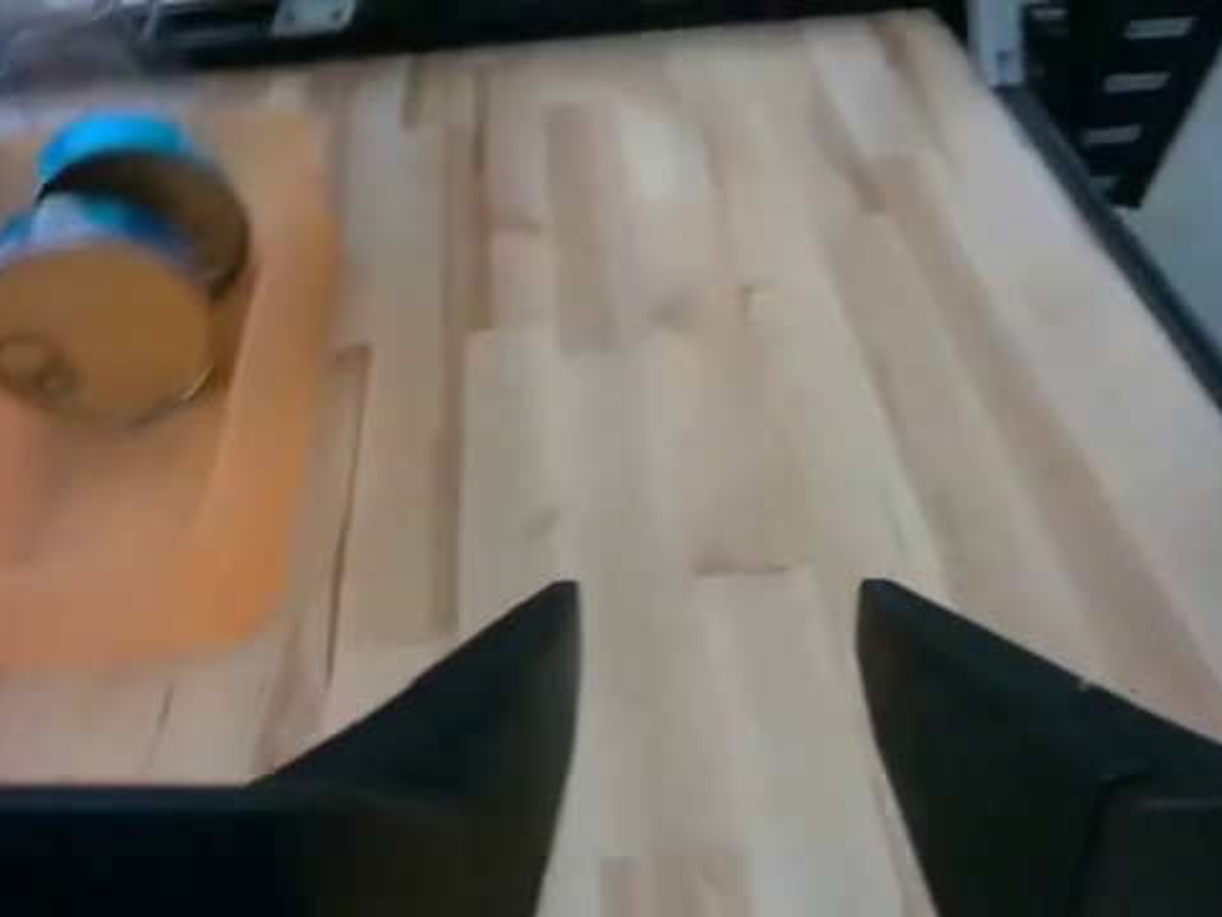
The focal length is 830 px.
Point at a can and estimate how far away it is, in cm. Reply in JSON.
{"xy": [85, 306], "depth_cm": 32.0}
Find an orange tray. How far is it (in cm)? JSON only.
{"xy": [49, 543], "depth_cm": 32.1}
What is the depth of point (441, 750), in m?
0.062
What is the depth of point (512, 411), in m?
0.356
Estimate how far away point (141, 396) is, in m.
0.353
